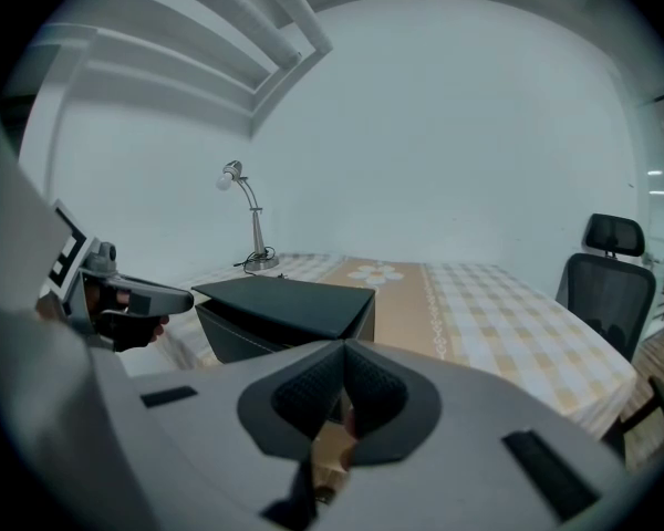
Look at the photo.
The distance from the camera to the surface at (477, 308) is 273mm.
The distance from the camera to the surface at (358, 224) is 685mm.
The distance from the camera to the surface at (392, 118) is 504mm.
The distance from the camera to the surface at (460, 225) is 521mm.
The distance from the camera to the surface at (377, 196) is 620mm.
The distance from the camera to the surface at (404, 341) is 232mm.
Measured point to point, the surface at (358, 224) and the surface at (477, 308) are 529mm apart.
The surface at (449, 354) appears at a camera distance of 187mm.
